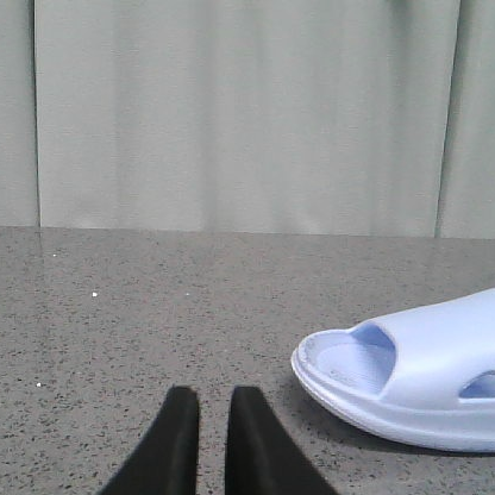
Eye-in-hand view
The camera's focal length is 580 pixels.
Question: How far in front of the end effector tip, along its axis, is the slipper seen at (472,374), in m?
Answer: approximately 0.143 meters

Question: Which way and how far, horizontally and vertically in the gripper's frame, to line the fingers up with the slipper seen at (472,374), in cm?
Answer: right: 12.3 centimeters; down: 7.5 centimeters

